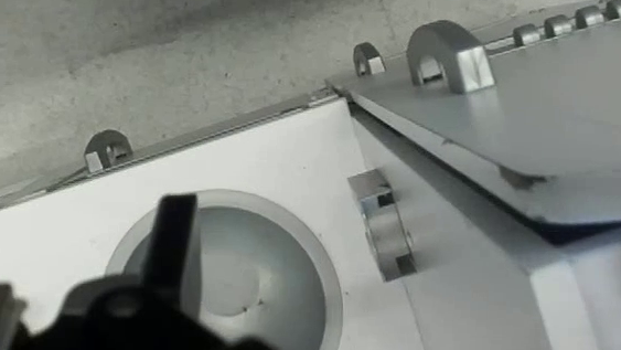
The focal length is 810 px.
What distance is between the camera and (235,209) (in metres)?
0.553

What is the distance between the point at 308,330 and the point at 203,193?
0.401 feet

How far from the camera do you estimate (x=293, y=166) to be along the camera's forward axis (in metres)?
0.548

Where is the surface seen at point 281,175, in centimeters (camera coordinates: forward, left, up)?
(54.9, 2.0, 0.0)

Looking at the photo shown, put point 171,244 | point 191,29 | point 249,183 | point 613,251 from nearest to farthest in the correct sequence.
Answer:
1. point 171,244
2. point 613,251
3. point 249,183
4. point 191,29

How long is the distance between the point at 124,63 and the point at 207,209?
475 mm

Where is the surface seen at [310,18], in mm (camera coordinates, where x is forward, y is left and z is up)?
(979, 1, 191)

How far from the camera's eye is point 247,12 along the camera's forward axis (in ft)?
3.195

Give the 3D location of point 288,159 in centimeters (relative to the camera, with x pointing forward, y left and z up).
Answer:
(54.7, 1.5, 1.1)

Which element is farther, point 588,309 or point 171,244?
point 588,309

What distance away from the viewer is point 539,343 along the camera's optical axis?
0.177 metres

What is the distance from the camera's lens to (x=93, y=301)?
114 millimetres

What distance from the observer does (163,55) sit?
97.4 centimetres

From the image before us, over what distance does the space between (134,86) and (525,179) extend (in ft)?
2.796

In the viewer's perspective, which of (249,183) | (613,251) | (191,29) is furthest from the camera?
(191,29)

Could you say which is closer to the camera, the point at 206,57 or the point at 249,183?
the point at 249,183

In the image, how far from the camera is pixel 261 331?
580 millimetres

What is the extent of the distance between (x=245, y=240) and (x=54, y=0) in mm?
539

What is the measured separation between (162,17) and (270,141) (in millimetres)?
481

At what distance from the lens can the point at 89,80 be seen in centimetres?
97.1

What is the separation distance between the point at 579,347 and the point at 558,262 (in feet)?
0.059

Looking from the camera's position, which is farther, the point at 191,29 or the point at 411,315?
the point at 191,29

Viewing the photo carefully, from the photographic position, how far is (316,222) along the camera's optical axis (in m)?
0.556
